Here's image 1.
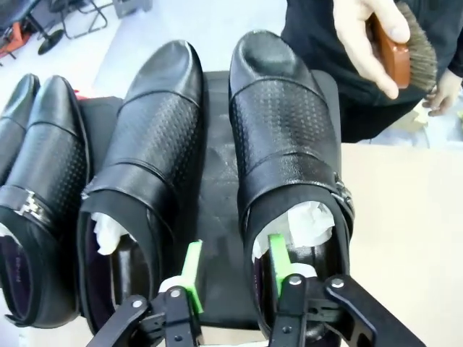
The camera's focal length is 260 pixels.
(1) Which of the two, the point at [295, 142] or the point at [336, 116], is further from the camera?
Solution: point at [336, 116]
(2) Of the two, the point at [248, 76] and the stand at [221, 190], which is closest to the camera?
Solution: point at [248, 76]
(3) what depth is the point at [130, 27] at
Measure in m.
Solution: 1.846
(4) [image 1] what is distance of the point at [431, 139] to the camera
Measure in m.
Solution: 1.188
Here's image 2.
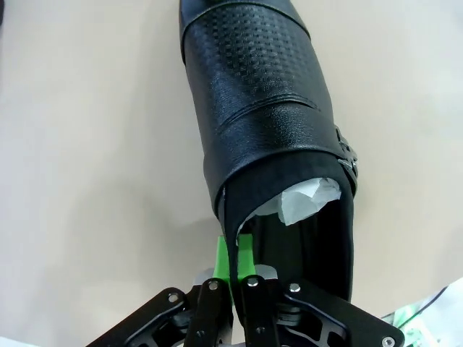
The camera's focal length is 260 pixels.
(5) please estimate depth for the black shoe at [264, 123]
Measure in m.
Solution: 0.106
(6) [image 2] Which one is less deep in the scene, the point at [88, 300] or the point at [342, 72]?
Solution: point at [342, 72]
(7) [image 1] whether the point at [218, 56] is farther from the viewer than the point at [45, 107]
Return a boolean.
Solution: true
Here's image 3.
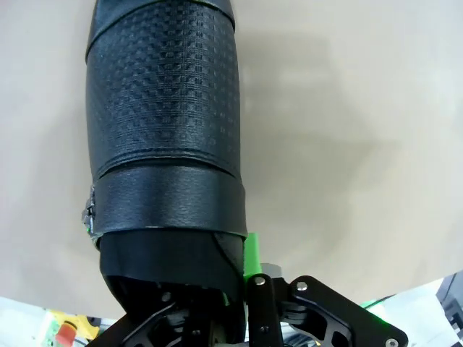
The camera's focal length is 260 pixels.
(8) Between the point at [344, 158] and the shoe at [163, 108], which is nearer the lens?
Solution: shoe at [163, 108]
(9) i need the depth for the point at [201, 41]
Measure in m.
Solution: 0.101
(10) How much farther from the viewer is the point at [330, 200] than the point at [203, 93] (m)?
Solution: 0.086
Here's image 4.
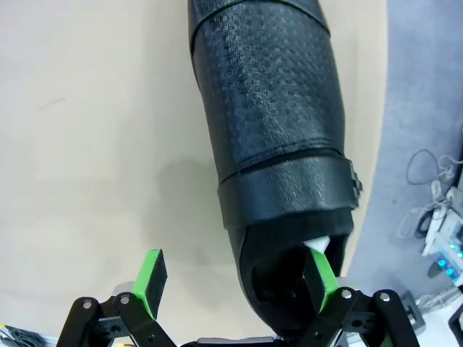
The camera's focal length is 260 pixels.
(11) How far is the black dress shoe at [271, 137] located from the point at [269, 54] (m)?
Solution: 0.039
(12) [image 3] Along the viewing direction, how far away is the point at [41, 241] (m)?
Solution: 0.197
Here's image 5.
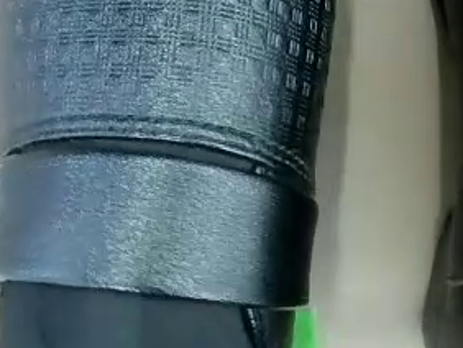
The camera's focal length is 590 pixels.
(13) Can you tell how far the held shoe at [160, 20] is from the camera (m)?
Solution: 0.097
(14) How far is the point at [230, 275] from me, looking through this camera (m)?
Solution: 0.097
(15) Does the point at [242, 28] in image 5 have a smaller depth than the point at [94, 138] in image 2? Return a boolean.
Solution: true
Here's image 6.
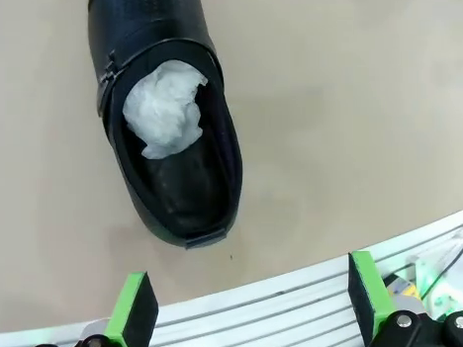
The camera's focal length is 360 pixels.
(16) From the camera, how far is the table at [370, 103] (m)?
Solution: 0.323
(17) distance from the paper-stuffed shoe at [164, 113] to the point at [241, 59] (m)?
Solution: 0.121
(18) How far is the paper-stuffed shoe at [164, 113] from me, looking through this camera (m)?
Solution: 0.200
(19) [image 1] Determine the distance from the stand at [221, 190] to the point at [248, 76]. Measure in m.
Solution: 0.104
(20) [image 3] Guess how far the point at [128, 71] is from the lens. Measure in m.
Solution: 0.097
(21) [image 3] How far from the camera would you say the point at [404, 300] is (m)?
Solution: 0.380
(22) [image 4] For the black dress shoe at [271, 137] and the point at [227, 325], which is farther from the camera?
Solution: point at [227, 325]
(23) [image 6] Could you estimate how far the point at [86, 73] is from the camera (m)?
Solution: 0.268
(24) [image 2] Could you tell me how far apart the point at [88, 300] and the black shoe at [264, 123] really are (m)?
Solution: 0.243
